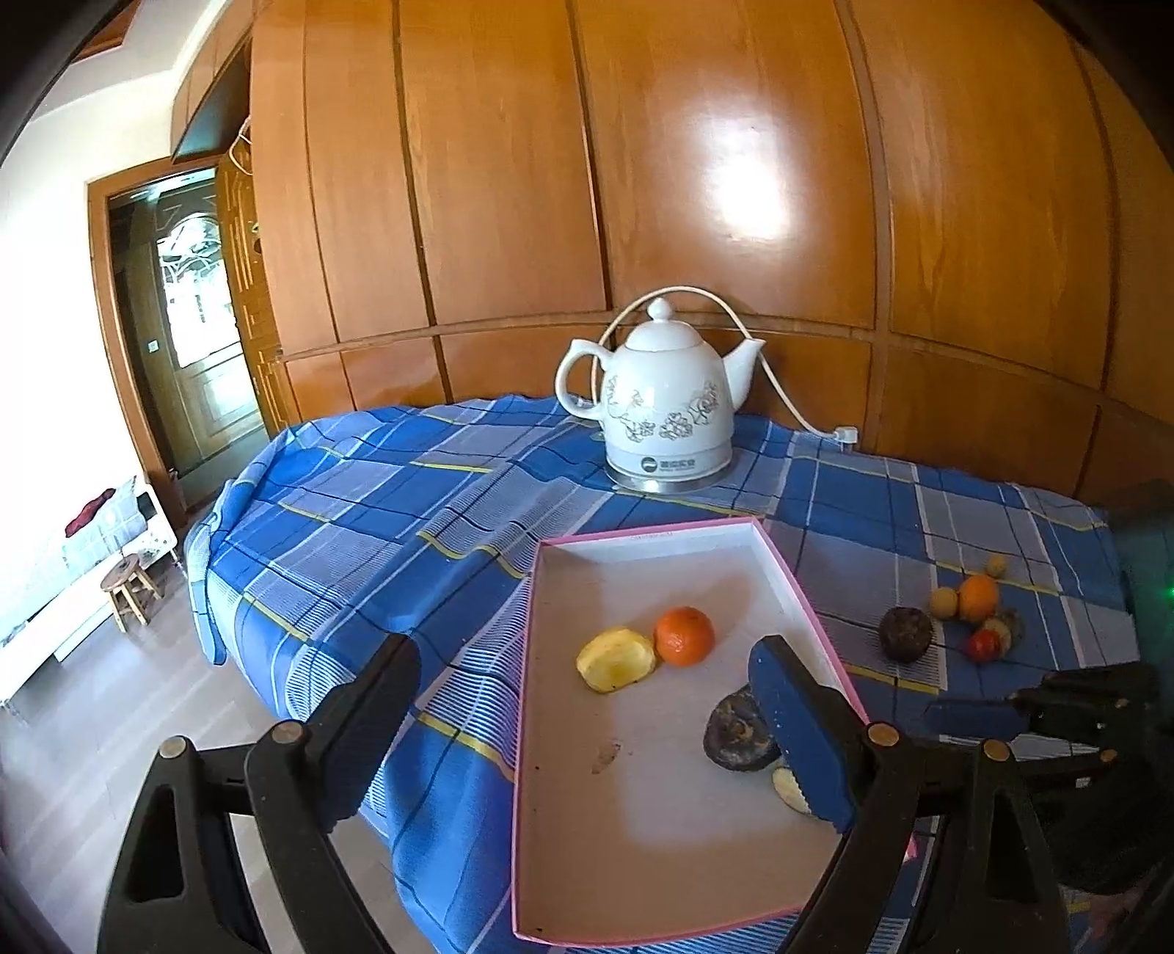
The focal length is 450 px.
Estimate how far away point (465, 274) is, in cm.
70.3
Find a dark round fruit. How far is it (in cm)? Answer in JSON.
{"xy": [739, 743], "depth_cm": 20.2}
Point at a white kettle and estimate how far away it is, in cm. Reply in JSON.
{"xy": [670, 402], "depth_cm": 43.2}
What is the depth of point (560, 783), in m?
0.219
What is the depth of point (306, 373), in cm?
111.3
